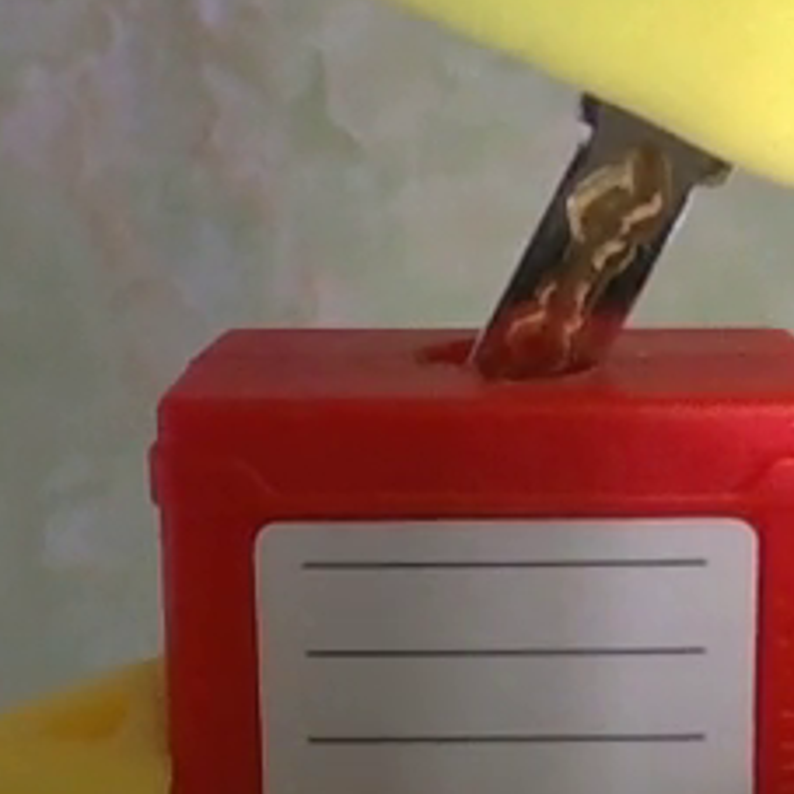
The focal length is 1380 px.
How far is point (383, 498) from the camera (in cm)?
7.2
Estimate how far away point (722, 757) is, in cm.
7.4
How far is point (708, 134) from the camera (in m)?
0.066
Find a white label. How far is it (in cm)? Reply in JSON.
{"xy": [505, 704], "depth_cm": 7.3}
